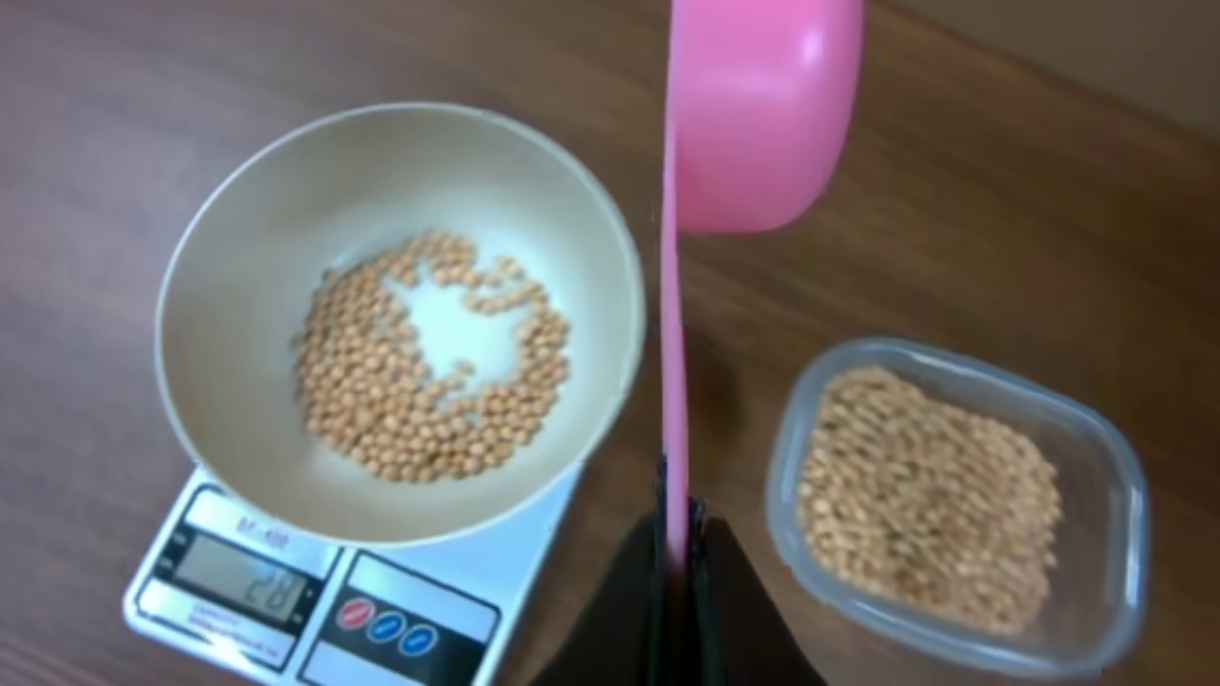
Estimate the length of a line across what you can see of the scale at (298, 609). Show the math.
True size ≈ 16.3 cm
Edges: (136, 576), (534, 580)
Apparent size = sqrt((534 - 136)^2 + (580 - 576)^2) = 398 px
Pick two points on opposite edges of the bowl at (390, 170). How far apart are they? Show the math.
True size ≈ 16.6 cm
Edges: (155, 324), (642, 324)
Apparent size = 642 - 155 = 487 px
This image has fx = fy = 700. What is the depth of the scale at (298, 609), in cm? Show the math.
Distance = focal length * true size / apparent size = 700 * 16.3 / 398 = 28.7 cm
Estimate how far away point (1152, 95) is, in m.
0.459
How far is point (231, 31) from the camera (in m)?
0.392
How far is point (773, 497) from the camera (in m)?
0.284
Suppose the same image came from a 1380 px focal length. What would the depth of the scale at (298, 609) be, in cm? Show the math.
Distance = focal length * true size / apparent size = 1380 * 16.3 / 398 = 56.5 cm
